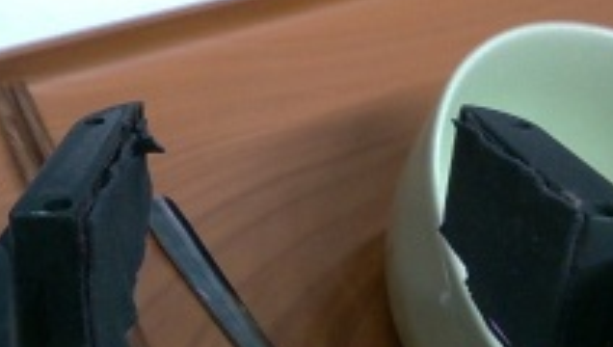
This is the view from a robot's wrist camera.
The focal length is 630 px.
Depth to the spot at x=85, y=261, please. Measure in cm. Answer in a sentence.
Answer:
The z-distance from the camera to the spot at x=85, y=261 is 7.0 cm.
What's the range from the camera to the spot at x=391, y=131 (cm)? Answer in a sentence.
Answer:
The camera sees the spot at x=391, y=131 at a depth of 21.9 cm.
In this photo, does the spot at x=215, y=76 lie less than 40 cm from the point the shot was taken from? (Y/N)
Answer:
Y
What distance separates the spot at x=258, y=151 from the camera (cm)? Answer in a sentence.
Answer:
The depth of the spot at x=258, y=151 is 19.7 cm.
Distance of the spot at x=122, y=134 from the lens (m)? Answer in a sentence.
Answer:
The camera is separated from the spot at x=122, y=134 by 0.090 m.
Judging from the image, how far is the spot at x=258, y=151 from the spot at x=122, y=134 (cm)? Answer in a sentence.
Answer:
The direct distance between the spot at x=258, y=151 and the spot at x=122, y=134 works out to 10.8 cm.
